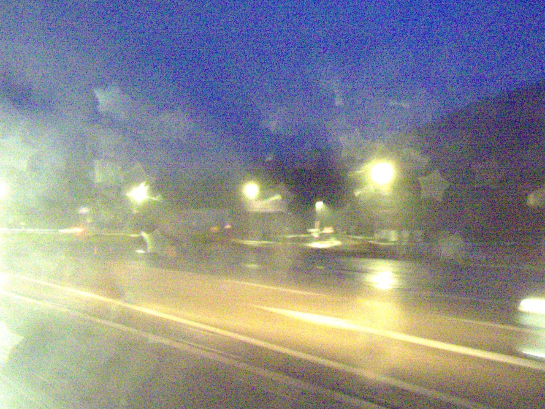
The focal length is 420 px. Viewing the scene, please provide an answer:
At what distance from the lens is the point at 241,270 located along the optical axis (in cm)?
1250

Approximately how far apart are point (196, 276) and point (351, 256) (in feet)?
21.5

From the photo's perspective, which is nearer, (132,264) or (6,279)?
(6,279)

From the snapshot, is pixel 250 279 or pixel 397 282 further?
pixel 250 279

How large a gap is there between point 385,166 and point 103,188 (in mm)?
36914

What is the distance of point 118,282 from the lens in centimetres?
1093

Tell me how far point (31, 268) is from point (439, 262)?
1392cm

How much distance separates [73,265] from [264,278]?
888 centimetres

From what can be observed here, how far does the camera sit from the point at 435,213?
45080mm

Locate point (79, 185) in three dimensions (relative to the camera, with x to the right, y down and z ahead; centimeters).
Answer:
(-2181, -208, 4988)

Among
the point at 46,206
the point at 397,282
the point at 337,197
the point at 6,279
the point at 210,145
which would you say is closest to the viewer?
the point at 210,145

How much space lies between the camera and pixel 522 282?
27.7 feet

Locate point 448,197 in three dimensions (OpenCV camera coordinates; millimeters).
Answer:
(18160, -658, 42128)

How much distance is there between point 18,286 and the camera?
10720mm

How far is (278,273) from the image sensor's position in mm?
11542

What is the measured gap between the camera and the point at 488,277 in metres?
9.41

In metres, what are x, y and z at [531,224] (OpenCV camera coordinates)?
(48.51, 3.55, 75.22)

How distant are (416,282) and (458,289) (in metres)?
1.16

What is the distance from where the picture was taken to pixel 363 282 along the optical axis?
926 centimetres

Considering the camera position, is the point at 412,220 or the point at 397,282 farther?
the point at 412,220

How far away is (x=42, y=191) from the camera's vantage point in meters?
45.0

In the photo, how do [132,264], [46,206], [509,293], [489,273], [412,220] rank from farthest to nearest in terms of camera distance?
[46,206] > [412,220] > [132,264] > [489,273] > [509,293]

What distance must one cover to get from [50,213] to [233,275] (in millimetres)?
40612
